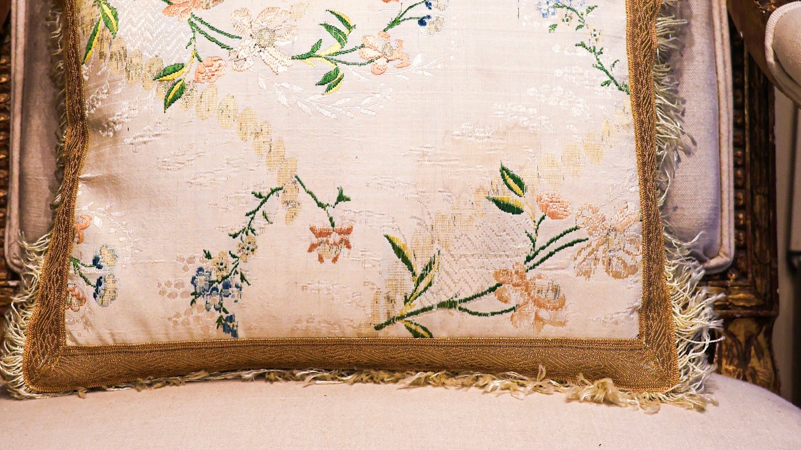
Question: Estimate the camera's range to the rectangular lumbar pillow.
A: 296.4 centimetres B: 160.0 centimetres C: 86.4 centimetres
Answer: C: 86.4 centimetres

